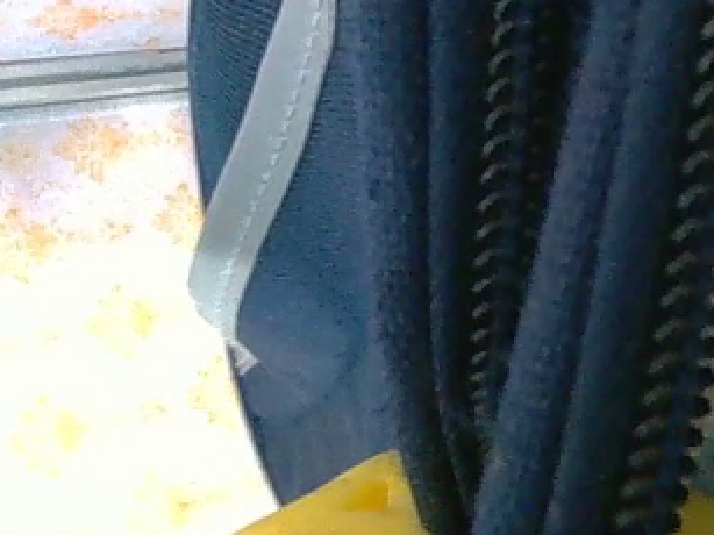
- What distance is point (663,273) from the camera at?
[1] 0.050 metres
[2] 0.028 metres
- 1
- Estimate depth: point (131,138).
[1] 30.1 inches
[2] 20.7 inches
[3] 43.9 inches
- 1
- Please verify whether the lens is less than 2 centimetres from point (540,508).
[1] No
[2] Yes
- 1
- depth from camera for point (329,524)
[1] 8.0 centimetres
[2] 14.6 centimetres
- 1
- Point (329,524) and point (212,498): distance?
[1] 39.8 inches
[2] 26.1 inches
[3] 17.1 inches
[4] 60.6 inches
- 2
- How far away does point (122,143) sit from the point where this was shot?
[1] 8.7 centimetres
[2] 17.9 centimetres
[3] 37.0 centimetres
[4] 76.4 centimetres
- 4
